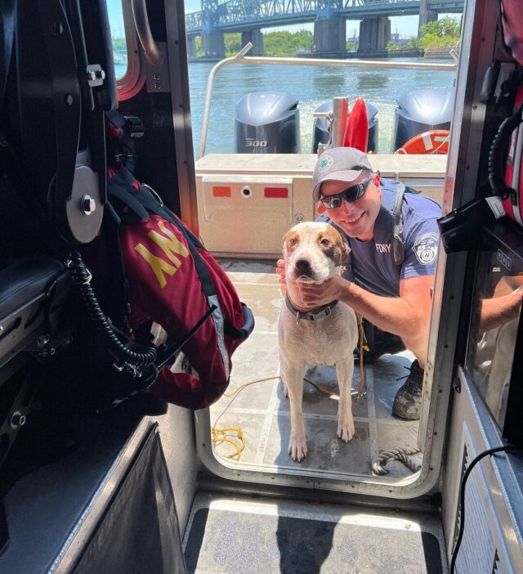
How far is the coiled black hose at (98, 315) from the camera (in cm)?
103.1
